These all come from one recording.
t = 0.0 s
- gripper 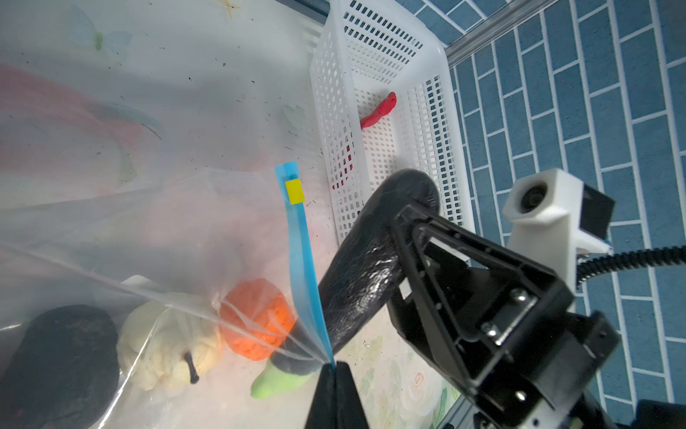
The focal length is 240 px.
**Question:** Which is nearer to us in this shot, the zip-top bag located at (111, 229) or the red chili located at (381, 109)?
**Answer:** zip-top bag

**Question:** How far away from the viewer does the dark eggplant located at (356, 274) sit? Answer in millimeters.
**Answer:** 140

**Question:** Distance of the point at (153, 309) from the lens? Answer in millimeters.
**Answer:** 217

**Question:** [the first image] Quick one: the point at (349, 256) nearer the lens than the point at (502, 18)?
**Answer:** Yep.

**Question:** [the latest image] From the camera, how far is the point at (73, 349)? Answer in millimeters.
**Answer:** 185

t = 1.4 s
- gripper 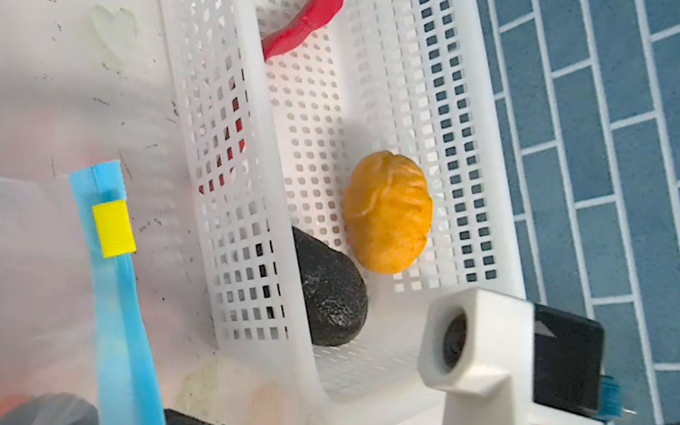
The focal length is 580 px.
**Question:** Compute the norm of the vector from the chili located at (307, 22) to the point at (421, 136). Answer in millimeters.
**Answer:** 122

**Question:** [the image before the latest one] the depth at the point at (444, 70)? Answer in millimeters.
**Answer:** 400

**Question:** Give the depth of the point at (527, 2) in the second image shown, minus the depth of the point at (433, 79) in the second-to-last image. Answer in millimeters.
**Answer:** 267

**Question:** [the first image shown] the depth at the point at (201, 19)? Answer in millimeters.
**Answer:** 268

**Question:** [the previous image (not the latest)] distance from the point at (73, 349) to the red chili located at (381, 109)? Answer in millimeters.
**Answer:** 446

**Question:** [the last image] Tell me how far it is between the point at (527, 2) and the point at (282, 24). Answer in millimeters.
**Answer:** 325

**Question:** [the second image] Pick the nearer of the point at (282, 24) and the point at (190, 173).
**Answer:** point at (190, 173)

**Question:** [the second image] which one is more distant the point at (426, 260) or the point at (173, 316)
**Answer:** point at (426, 260)

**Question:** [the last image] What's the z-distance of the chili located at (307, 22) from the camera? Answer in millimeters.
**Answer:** 446

